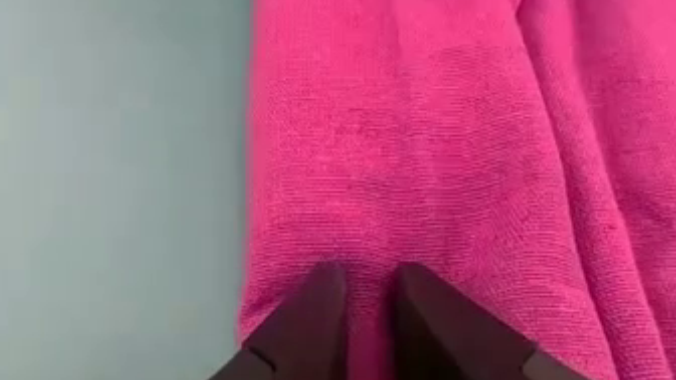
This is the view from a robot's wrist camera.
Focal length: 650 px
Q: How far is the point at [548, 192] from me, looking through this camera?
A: It's roughly 114 millimetres from the lens.
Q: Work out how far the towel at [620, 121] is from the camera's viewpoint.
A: It's roughly 129 millimetres from the lens.
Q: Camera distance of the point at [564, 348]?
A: It's about 104 millimetres away.
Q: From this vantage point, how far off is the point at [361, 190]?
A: Roughly 111 millimetres from the viewpoint.
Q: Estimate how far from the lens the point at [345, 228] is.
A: Depth: 108 millimetres.
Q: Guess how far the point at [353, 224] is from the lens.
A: Approximately 108 millimetres.
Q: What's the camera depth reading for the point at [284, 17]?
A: Roughly 123 millimetres from the viewpoint.
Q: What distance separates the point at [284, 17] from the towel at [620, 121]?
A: Looks like 68 millimetres.
